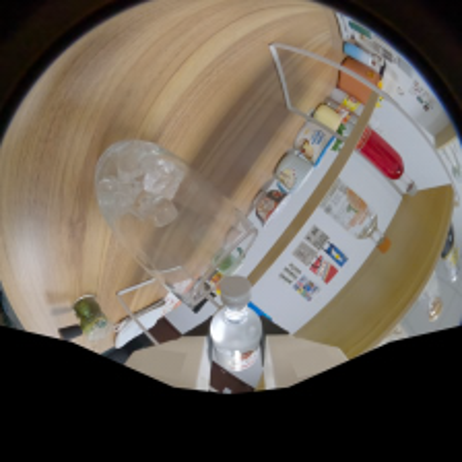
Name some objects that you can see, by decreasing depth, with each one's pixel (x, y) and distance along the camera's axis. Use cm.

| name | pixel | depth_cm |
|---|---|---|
| white labeled can | [293, 168] | 49.5 |
| white labeled can | [312, 141] | 45.3 |
| wooden shelf | [320, 190] | 13.7 |

